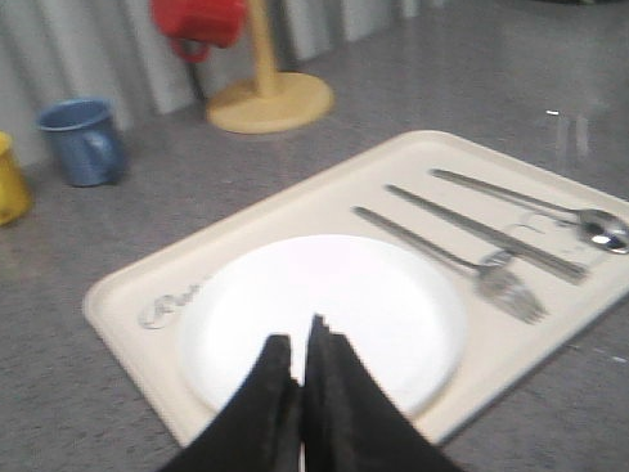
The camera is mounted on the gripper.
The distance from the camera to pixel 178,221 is 565 millimetres.
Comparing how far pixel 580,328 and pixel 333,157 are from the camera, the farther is pixel 333,157.
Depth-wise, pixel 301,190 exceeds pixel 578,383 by 198 millimetres.
